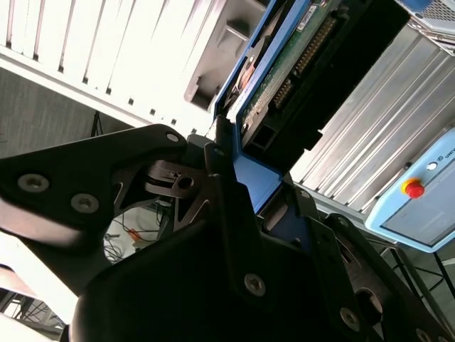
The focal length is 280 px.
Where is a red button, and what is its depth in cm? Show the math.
Location: (414, 189)
Endpoints: (408, 183), (420, 195)
Apparent size = sqrt((420 - 408)^2 + (195 - 183)^2) = 17 px
True size: about 3.0 cm
Depth = focal length * true size / apparent size = 280 * 3.0 / 17 = 49.4 cm
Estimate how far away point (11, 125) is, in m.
1.395
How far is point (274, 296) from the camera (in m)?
0.066
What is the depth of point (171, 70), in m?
0.455
